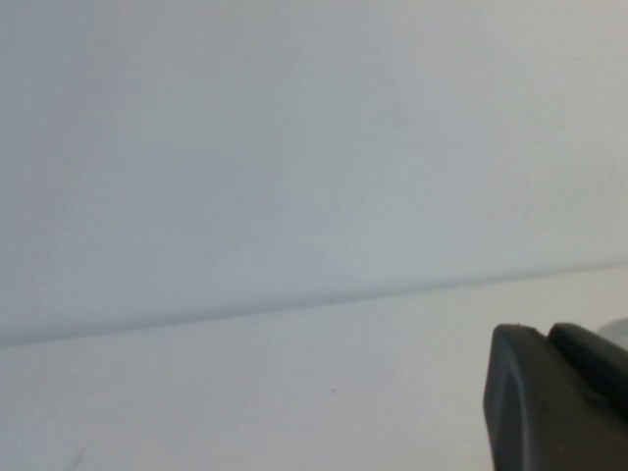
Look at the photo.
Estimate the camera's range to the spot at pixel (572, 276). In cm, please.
79.1 cm
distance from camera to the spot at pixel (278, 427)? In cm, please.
53.5 cm
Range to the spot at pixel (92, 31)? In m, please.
0.646 m
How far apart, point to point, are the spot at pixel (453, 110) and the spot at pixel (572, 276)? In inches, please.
11.1 in
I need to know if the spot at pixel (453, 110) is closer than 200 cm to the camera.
yes
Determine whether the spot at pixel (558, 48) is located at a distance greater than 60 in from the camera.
no
